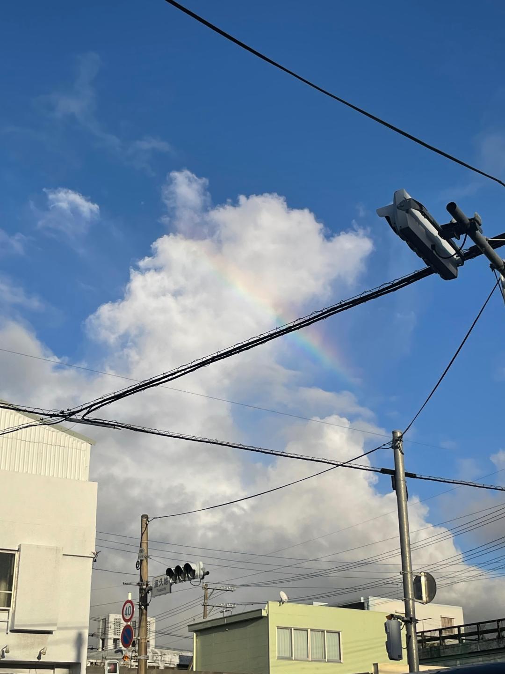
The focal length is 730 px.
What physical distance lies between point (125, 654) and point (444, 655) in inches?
676

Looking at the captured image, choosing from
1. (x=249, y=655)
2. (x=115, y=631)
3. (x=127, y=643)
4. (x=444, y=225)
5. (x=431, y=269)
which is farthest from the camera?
(x=115, y=631)

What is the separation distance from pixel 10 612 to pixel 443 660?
20.0 m

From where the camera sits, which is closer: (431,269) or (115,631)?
(431,269)

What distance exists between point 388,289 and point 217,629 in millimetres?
29571

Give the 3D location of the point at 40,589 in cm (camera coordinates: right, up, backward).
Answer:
(-628, -750, -2172)

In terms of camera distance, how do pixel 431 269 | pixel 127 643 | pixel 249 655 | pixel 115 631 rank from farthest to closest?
pixel 115 631 > pixel 249 655 > pixel 127 643 > pixel 431 269

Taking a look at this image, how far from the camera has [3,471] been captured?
22297 millimetres

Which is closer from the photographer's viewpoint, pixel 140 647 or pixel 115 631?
pixel 140 647

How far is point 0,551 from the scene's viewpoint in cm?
2169

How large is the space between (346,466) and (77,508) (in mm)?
9316

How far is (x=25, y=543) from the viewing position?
869 inches

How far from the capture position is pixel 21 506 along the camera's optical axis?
73.3ft

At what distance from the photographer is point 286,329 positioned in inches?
523

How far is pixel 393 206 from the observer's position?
8148 mm

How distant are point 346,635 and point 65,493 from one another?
1929cm

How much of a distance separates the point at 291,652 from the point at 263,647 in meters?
1.44

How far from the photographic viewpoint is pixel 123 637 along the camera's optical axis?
21656 millimetres

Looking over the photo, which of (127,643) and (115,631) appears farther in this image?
(115,631)

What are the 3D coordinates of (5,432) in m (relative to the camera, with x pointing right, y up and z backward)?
(-7.30, -2.83, -21.67)

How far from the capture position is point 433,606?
207ft

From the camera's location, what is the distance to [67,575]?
2262cm

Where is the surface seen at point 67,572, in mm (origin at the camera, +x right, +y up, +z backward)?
(-5733, -7266, -22641)
